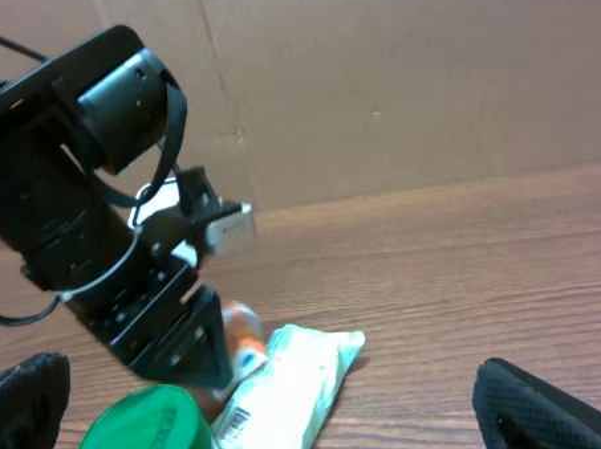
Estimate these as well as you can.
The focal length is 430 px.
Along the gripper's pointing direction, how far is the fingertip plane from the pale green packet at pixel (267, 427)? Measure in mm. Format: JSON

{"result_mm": 128}

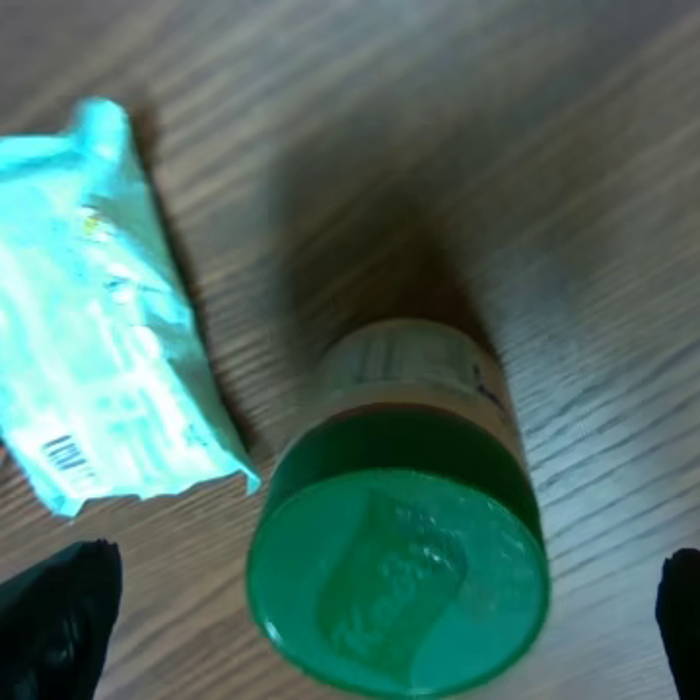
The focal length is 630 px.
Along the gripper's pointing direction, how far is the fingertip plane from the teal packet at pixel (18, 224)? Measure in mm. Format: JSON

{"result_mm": 90}

